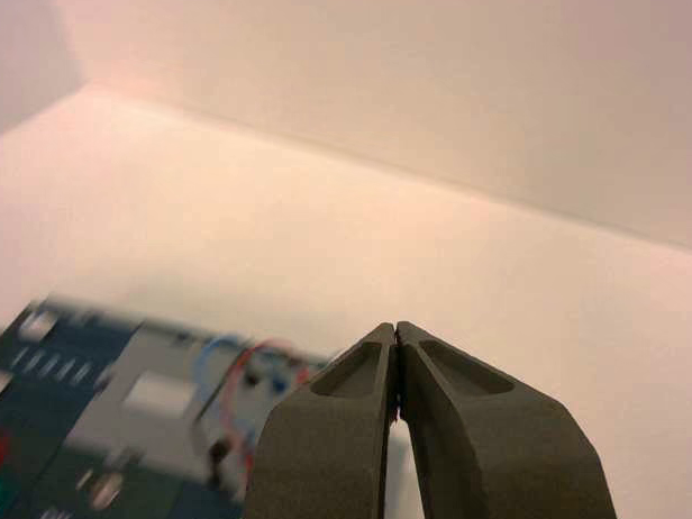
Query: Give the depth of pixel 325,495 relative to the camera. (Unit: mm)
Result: 69mm, roughly.
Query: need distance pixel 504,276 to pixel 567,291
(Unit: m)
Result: Around 0.072m.
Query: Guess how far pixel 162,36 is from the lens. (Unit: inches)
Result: Close to 27.9in.
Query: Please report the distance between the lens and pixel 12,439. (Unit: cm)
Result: It's about 36.1cm away.
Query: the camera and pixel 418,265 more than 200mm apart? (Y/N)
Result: Y
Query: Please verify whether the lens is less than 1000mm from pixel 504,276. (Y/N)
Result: Y
